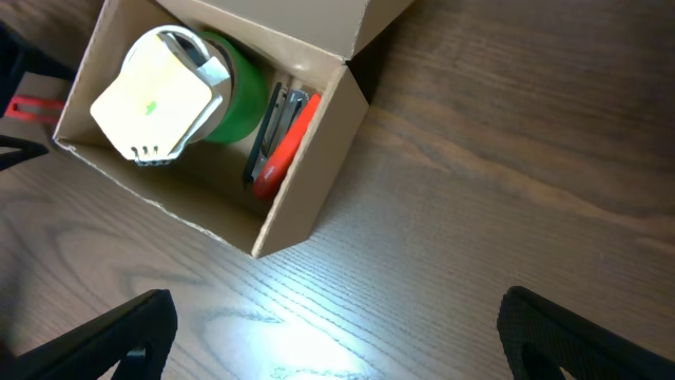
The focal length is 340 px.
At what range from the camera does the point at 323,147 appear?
0.232 meters

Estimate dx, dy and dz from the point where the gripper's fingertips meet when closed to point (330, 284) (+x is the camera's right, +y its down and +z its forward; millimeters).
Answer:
(-3, 50, 210)

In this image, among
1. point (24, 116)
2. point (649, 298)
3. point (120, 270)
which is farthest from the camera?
point (24, 116)

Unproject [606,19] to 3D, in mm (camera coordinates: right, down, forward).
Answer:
(207, -128, 257)

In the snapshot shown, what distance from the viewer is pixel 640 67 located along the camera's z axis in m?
0.251

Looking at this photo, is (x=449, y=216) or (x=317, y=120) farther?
(x=449, y=216)

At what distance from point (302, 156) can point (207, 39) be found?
14.0 centimetres

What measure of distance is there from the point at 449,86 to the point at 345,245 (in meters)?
0.161

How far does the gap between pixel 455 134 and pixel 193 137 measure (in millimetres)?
205

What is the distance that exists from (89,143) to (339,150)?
0.664 feet

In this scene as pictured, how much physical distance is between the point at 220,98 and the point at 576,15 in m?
0.278

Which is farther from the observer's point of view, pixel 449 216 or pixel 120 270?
pixel 120 270

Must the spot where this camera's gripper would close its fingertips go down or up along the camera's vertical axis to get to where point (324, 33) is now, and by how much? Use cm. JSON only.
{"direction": "up", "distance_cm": 12.6}

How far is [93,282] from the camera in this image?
0.367m

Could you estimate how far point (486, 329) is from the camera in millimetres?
272

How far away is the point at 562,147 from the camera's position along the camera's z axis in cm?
26.2

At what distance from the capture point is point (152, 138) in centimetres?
22.2

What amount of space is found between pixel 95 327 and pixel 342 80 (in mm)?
176

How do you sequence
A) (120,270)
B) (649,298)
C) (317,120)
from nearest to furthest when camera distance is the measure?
(317,120) < (649,298) < (120,270)

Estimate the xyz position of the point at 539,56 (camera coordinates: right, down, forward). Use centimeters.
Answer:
(16.2, -10.4, 26.8)

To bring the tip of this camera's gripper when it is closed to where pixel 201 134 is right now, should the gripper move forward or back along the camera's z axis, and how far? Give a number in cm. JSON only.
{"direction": "forward", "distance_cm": 15.9}

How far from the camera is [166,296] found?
9.3 centimetres

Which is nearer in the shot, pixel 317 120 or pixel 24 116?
pixel 317 120

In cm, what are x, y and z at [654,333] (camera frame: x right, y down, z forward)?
(23.1, 10.4, 24.5)

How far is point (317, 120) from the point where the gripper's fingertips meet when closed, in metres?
0.133

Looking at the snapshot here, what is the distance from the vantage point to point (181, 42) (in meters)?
0.257

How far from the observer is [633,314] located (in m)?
0.248
